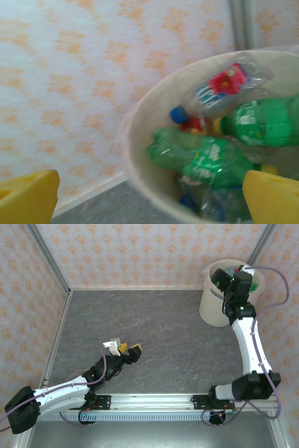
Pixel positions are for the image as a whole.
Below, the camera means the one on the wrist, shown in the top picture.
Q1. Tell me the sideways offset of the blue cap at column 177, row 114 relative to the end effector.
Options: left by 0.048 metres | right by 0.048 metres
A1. right by 0.048 metres

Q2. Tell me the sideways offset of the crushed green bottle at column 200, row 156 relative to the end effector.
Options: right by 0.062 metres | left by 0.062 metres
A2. right by 0.062 metres

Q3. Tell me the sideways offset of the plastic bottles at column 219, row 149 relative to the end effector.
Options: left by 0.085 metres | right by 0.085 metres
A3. right by 0.085 metres

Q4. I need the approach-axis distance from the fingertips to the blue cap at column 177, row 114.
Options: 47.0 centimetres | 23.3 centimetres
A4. 23.3 centimetres

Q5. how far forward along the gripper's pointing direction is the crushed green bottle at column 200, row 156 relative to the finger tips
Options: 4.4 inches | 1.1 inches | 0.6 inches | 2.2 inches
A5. 4.4 inches

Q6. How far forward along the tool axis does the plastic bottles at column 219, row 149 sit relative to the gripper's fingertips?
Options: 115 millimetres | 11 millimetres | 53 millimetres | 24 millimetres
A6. 115 millimetres

